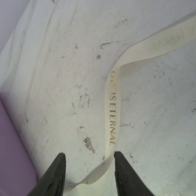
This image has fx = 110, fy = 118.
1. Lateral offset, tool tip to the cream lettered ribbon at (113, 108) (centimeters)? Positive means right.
4.1
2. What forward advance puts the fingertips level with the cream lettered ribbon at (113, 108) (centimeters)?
8.2
